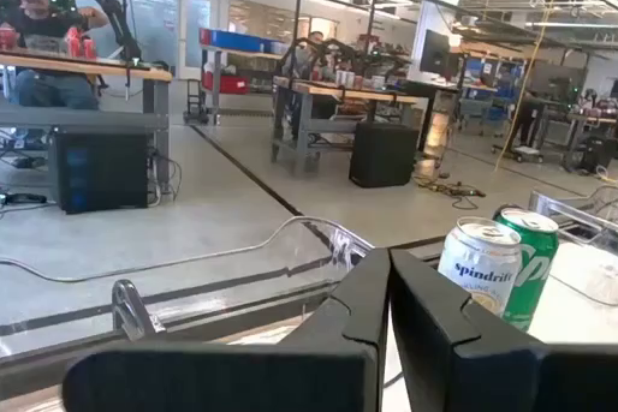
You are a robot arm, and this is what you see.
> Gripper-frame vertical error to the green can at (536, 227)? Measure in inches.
Down 3.9 in
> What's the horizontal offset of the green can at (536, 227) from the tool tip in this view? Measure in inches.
Right 6.3 in
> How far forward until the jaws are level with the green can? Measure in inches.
About 9.7 in
